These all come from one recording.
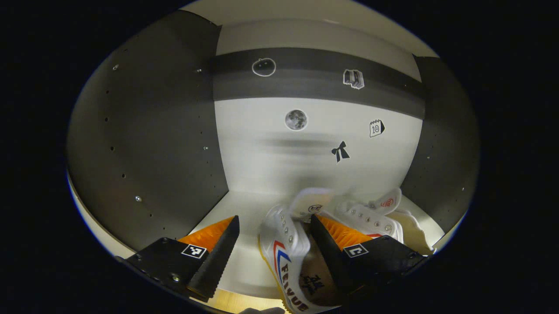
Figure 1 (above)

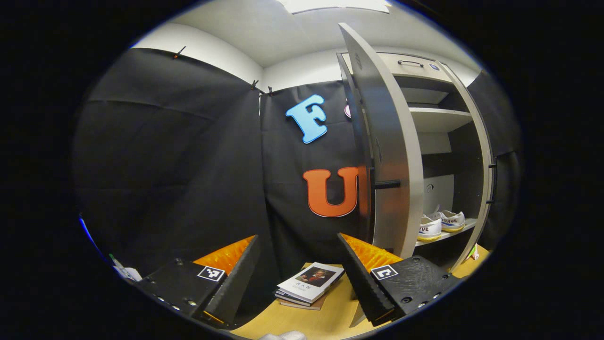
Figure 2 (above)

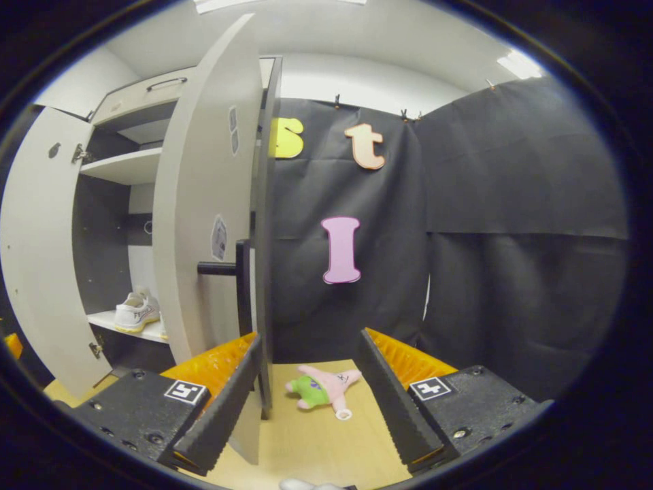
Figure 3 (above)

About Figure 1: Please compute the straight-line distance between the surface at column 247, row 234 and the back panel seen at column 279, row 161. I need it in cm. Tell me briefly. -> roughly 16.7 cm
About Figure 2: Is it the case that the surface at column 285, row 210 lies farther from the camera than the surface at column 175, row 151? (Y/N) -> Y
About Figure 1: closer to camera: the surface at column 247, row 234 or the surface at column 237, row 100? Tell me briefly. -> That would be the surface at column 247, row 234.
